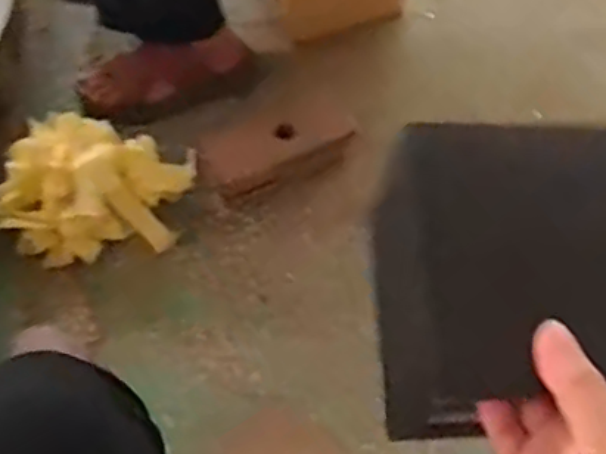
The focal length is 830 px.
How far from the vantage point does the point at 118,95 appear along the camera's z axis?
3.842 ft

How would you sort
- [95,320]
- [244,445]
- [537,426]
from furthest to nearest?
[95,320] > [244,445] > [537,426]

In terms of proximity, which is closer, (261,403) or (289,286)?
(261,403)

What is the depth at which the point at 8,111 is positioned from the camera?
1216 mm

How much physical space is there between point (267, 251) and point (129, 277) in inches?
6.89

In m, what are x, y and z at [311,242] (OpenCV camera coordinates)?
(0.011, 0.020, 1.059)

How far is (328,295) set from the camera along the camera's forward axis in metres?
1.009

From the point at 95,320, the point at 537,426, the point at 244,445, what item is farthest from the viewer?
the point at 95,320

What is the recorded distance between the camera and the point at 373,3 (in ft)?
4.295

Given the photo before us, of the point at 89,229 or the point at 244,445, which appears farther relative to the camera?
the point at 89,229

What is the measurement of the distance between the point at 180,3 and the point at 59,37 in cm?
19.5

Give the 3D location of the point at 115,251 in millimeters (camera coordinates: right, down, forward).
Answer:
(-233, 30, 1047)

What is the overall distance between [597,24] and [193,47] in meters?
0.647

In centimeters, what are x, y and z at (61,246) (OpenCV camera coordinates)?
(-29.3, 2.4, 102.2)

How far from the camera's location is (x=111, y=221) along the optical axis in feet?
3.378

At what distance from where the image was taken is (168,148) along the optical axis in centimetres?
112.5

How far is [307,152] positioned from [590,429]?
822 mm

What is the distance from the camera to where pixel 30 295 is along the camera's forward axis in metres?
1.012

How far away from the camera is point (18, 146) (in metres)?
1.008

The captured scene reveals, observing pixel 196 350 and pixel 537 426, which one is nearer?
pixel 537 426

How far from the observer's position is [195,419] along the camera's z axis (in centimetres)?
90.6

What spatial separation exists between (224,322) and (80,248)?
0.199 metres

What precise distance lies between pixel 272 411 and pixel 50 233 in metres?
0.346
